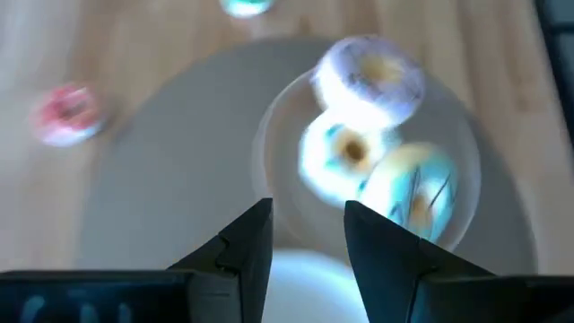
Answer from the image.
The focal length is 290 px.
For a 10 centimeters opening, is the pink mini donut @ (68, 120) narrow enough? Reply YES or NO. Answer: YES
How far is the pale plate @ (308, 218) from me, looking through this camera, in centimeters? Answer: 24.1 centimeters
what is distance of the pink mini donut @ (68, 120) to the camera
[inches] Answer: 9.5 inches
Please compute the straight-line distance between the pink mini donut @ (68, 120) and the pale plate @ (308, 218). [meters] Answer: 0.216 meters
